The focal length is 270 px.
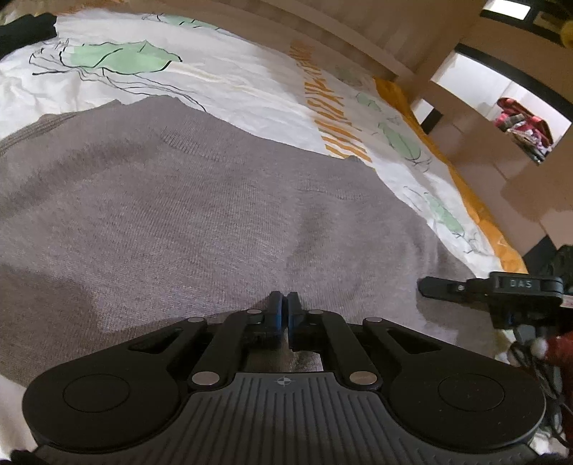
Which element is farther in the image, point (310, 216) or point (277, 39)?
point (277, 39)

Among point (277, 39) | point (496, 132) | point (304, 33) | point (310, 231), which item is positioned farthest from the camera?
point (304, 33)

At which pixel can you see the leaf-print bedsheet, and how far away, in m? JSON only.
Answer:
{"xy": [251, 97], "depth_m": 0.373}

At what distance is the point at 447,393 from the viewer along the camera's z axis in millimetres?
48

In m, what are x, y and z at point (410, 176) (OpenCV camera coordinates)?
(0.247, -0.123, 0.467)

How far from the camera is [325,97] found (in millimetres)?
547

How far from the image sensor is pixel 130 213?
4.95 inches

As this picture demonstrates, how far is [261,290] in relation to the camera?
5.28 inches

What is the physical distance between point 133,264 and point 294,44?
1087 mm

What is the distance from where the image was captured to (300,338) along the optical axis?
9.6 centimetres

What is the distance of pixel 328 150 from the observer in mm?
366

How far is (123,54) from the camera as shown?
0.291m

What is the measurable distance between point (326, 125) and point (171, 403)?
1.540ft

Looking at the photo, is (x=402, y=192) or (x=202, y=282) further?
(x=402, y=192)

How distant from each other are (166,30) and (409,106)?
98.6 cm

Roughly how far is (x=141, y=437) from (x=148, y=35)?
688mm

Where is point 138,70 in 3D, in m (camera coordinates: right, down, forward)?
(-0.215, -0.252, 0.292)

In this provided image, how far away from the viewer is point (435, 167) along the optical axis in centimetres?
59.4
